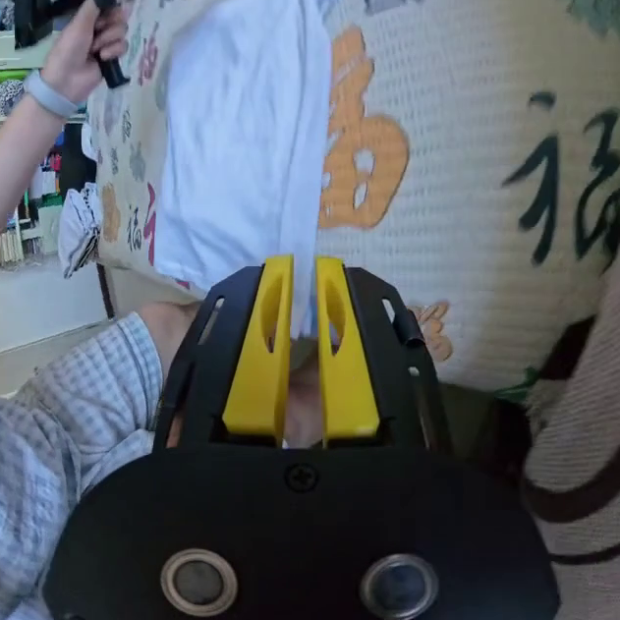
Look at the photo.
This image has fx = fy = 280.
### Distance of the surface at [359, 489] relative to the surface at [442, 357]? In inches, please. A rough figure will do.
Roughly 7 inches in a straight line.

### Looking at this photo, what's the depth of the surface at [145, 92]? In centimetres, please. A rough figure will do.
Somewhere near 34 centimetres.

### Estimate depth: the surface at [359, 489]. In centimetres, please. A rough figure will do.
I'd estimate 5 centimetres.

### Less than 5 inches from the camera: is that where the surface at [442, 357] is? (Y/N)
N

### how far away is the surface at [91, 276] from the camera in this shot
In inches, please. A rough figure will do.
Maybe 101 inches.

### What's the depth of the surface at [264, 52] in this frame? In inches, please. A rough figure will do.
Roughly 7 inches from the viewpoint.

